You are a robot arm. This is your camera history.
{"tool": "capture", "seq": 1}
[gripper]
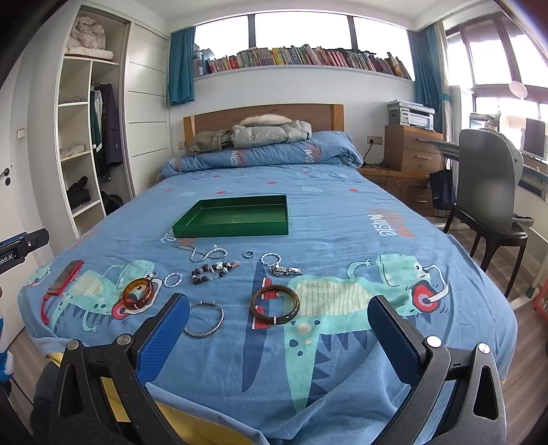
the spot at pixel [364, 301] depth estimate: 30 cm
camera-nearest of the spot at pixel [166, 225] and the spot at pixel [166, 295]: the spot at pixel [166, 295]
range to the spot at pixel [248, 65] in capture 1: 157 cm
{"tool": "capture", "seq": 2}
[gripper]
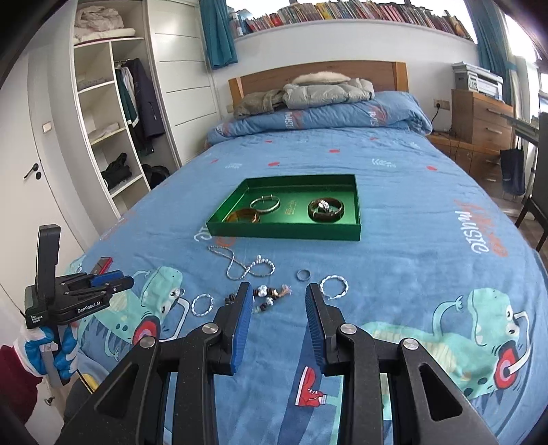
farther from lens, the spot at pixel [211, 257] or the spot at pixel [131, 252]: the spot at pixel [131, 252]
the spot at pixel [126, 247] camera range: 49 cm
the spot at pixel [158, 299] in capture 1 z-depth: 33 cm
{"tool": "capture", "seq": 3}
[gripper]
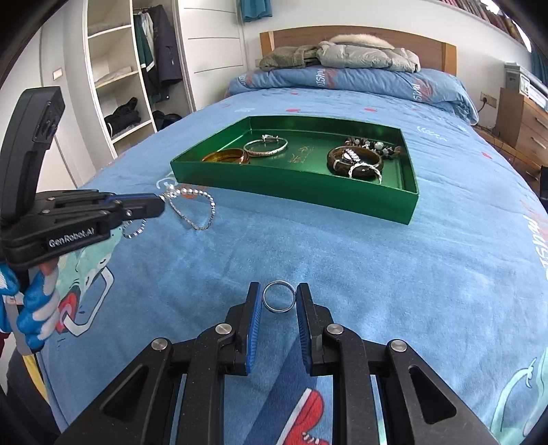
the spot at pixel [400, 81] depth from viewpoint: 76 cm
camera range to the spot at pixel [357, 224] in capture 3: 18 cm
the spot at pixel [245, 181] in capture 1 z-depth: 105 cm
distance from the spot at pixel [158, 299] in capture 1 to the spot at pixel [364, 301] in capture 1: 36 cm
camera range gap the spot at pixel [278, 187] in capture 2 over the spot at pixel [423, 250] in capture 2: 26 cm
